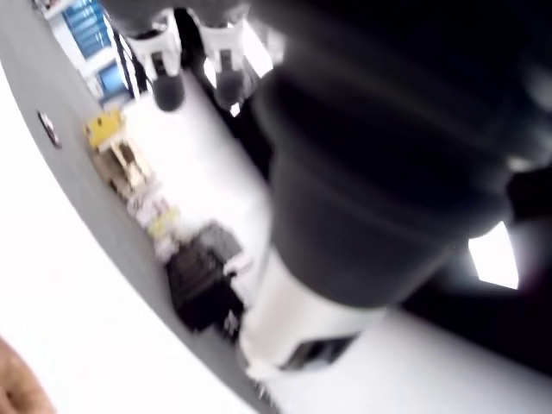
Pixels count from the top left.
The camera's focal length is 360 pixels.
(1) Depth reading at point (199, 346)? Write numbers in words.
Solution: Three hundred fifty-one centimetres
